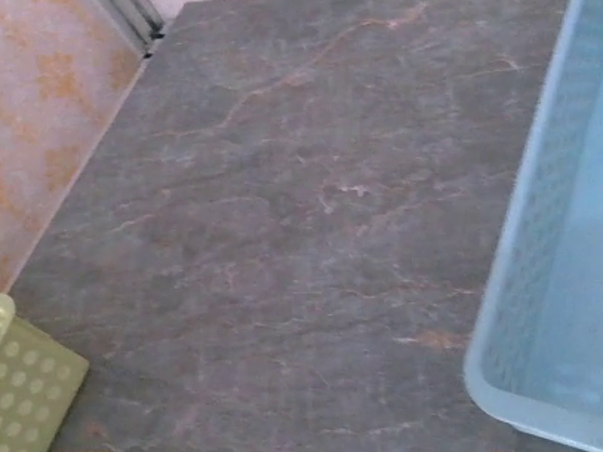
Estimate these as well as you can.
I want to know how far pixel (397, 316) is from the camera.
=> 33.9 cm
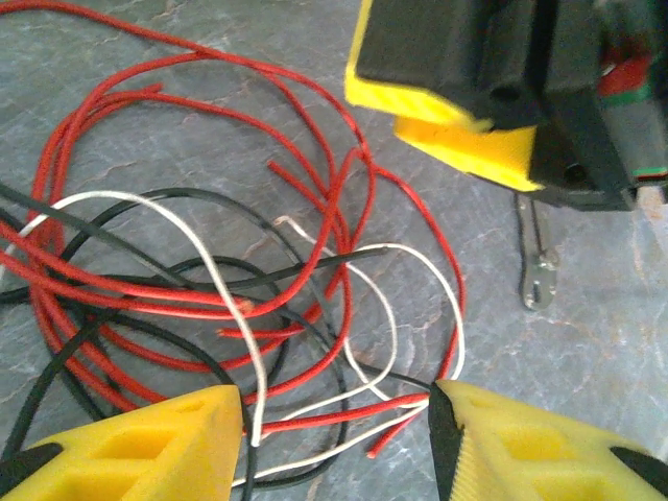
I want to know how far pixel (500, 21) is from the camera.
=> 8.7 cm
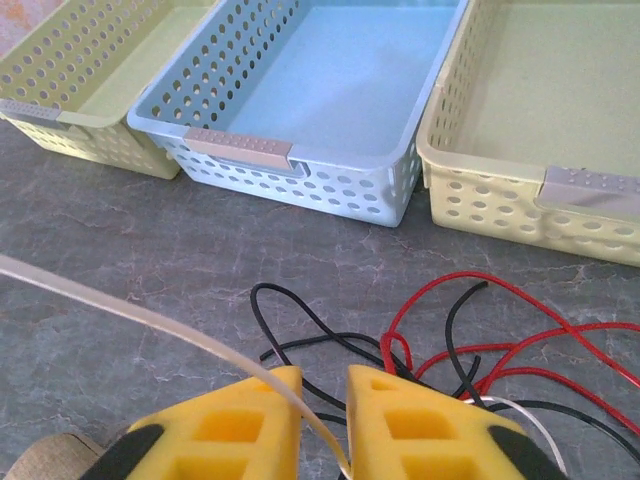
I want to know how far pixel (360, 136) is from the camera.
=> 33.1 cm
